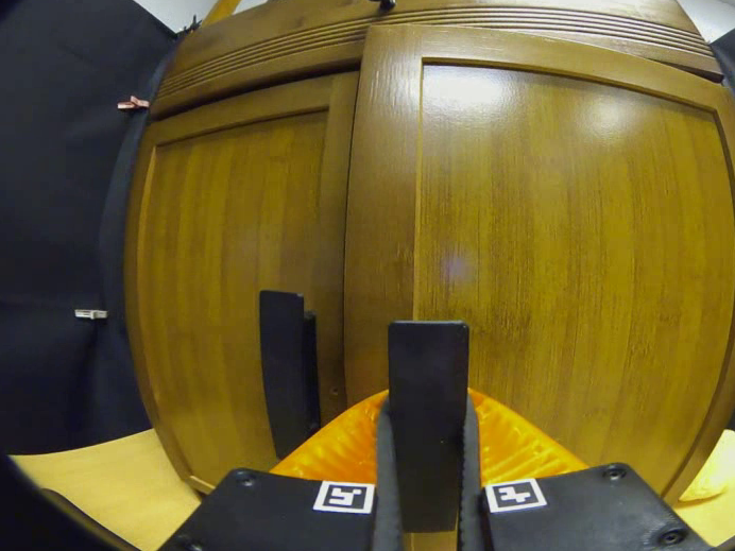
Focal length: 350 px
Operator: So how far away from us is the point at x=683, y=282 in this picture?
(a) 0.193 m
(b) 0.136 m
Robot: b
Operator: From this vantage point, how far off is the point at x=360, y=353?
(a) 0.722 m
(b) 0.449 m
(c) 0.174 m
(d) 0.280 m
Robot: c
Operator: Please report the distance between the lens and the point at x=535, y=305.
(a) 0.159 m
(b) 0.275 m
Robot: a
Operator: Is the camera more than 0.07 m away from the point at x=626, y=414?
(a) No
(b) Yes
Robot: b
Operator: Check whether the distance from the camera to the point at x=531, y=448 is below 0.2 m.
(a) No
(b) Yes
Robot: b
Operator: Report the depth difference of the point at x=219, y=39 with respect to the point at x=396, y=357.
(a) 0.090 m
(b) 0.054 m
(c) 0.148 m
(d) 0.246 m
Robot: c
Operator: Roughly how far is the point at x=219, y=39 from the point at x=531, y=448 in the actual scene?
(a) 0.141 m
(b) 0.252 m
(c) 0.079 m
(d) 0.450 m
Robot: d
